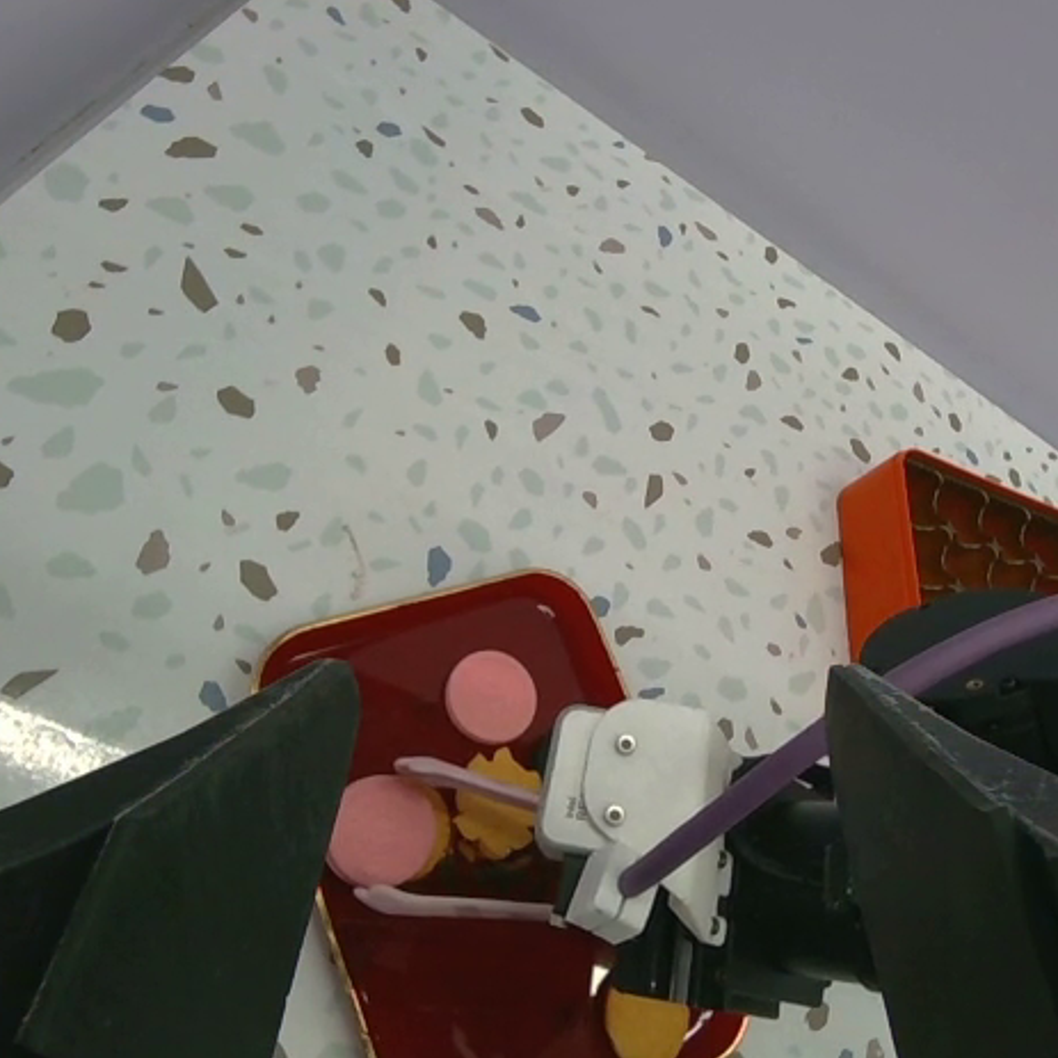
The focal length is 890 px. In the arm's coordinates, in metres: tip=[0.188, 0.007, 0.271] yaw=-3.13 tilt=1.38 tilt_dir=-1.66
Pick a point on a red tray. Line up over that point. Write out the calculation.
Red tray: at (458, 999)
Spot straight below the gripper: (298, 886)
Error right in the image ≈ 0.070 m
Error up in the image ≈ -0.040 m
Image right, in the arm's axes = (cos(yaw), sin(yaw)) = (cos(-3.13), sin(-3.13)) = (-1.000, -0.012)
Image up, in the arm's axes = (-sin(yaw), cos(yaw)) = (0.012, -1.000)
Move = error right · image right + error up · image up = 0.070 · (-1.000, -0.012) + (-0.040) · (0.012, -1.000) = (-0.070, 0.039) m
New position = tip + move = (0.188, 0.007) + (-0.070, 0.039) = (0.118, 0.046) m
Distance to move = √((-0.070)² + 0.039²) = 0.080 m
Lined up to begin with (within 0.02 m)? 0.080 ≥ 0.02, so no
